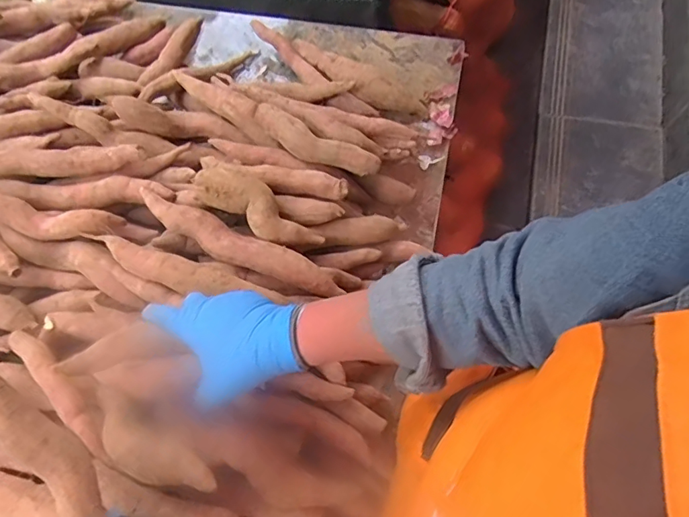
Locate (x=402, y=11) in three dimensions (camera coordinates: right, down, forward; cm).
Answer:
(14.2, -60.3, 119.4)

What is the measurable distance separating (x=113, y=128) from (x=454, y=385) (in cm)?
53.4

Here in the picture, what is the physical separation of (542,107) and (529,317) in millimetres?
1410

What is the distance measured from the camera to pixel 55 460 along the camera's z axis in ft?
1.14

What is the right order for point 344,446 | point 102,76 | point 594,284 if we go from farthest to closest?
point 102,76
point 344,446
point 594,284

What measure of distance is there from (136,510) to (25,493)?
0.09 metres

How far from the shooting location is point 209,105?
0.67 meters

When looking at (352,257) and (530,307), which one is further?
(352,257)

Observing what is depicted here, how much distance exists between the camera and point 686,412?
15.8 cm

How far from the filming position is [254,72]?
77.3 centimetres

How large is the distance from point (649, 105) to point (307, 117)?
1355 millimetres

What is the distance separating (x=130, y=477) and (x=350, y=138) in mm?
453

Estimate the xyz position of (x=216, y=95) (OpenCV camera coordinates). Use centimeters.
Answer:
(-17.5, -22.2, 66.9)

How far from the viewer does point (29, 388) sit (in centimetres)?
50.6

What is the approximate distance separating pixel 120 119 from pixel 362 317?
46.2cm

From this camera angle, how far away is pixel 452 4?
3.654 feet

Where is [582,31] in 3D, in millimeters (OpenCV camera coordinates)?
(758, -722, 1561)

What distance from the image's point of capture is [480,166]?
1492mm

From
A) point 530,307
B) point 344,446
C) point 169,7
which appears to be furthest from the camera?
point 169,7

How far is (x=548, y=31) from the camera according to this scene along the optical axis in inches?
61.51

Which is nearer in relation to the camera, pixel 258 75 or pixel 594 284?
pixel 594 284

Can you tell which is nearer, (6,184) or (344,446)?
(344,446)

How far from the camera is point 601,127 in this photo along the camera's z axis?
1482mm
